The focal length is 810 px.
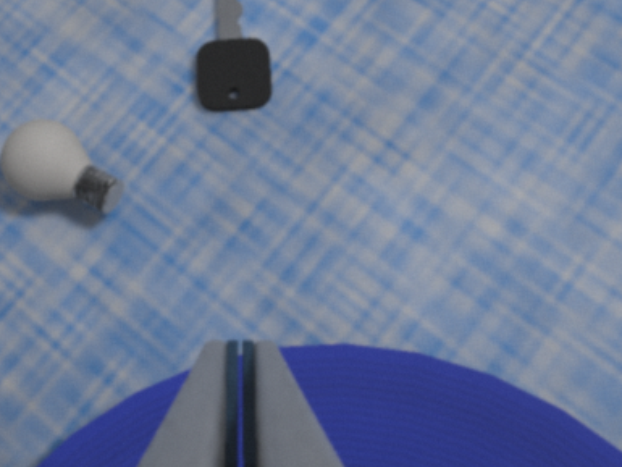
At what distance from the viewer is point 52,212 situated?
0.859 ft

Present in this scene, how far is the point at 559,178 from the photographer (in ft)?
0.87

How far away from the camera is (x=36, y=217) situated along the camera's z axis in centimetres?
26.1

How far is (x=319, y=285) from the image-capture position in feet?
0.84

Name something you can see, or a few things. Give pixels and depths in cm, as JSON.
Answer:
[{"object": "bulb", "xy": [55, 167], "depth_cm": 24.2}, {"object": "key", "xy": [233, 62], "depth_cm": 27.1}]

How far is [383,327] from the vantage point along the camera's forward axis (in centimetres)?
25.4

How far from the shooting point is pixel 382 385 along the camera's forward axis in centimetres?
23.7

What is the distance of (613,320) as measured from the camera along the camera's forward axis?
0.26 metres

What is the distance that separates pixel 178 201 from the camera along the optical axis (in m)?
0.26
